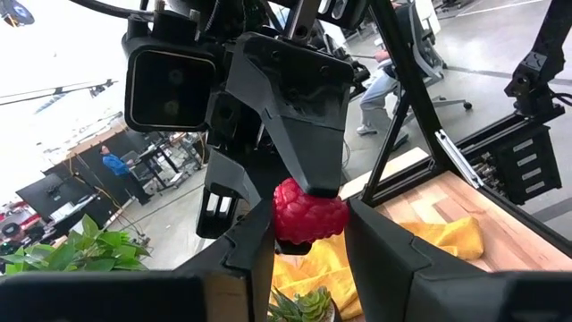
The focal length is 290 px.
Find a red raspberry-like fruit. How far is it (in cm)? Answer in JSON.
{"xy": [310, 217], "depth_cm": 9.5}
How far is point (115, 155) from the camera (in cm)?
454.8
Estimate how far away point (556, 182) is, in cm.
71.8
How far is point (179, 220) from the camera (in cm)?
422.0
